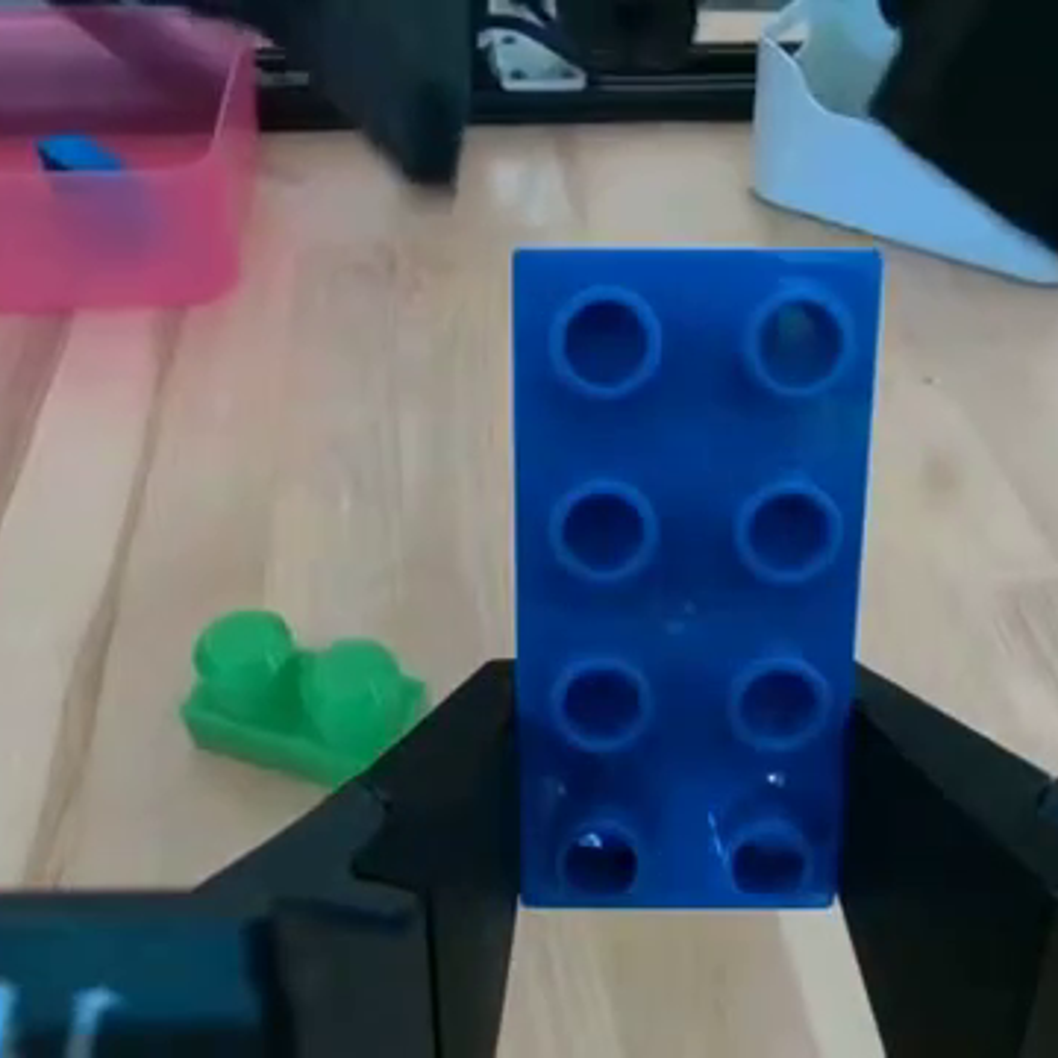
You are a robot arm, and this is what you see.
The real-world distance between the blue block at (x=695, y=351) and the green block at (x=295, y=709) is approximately 8.3 inches.
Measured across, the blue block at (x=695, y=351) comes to 1.2 inches.
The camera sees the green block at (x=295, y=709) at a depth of 10.3 inches.
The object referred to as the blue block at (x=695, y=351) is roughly 2.4 inches long.
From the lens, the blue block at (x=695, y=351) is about 3.2 inches away.
